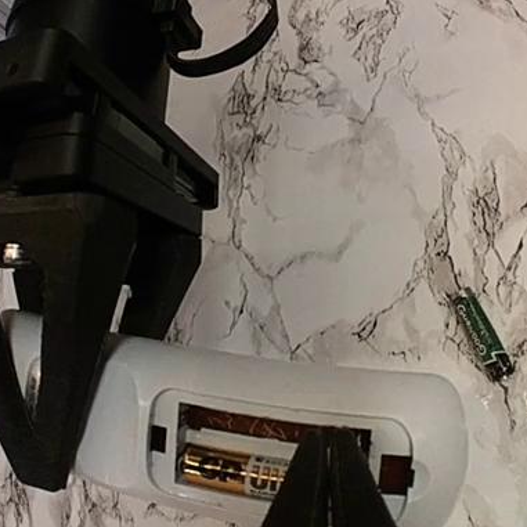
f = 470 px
- end effector lateral offset to the thin dark green battery seen at x=498, y=365: 0.069 metres to the right
